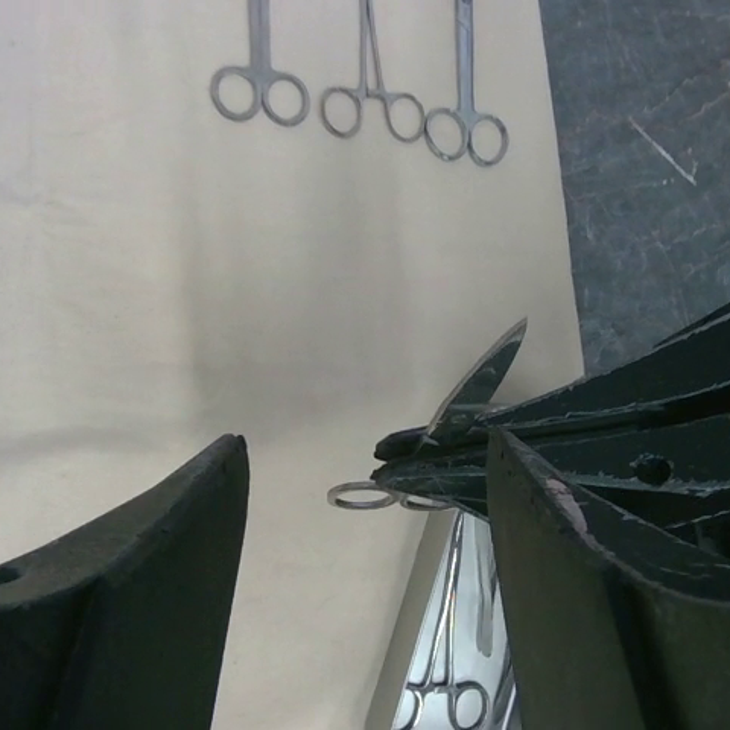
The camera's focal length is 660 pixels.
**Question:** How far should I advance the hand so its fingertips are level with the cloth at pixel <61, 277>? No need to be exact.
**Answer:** 6 inches

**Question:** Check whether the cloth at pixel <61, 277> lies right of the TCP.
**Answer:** nope

